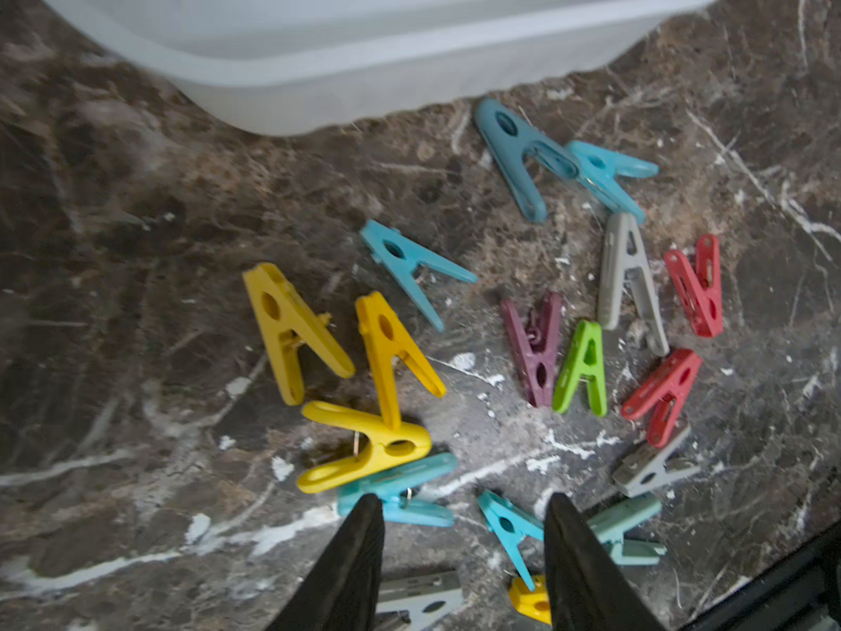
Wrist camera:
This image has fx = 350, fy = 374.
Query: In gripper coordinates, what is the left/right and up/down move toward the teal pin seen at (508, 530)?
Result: right by 0.9 inches and down by 3.3 inches
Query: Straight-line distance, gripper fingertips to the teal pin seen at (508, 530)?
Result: 4.0 inches
